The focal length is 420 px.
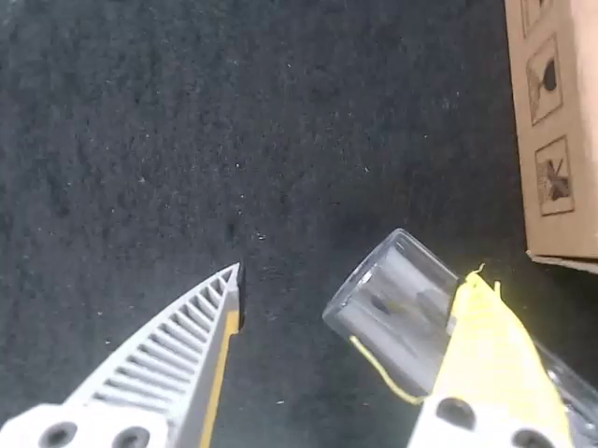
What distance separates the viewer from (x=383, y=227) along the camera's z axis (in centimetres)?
16.9

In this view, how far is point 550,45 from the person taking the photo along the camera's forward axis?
13.0 cm

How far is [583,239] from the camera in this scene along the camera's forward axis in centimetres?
12.0

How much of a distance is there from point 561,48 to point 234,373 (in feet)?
0.523

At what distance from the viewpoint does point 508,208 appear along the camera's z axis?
0.162 m

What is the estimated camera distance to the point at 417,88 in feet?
0.560

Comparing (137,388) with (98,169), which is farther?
(98,169)

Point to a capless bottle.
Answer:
(388, 302)

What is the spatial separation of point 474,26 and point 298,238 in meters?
0.109

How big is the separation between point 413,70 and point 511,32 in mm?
38

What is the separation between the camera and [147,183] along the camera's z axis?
18.6cm

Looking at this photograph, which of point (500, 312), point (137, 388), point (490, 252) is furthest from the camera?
point (490, 252)

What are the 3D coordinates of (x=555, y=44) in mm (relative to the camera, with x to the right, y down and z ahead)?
(80, -52, 127)

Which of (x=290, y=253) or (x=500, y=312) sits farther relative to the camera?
(x=290, y=253)

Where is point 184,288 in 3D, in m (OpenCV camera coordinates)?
(-0.044, 0.029, 0.180)

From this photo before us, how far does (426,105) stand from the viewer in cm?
17.0

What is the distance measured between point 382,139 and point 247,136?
56 mm

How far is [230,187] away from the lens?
18.0 centimetres
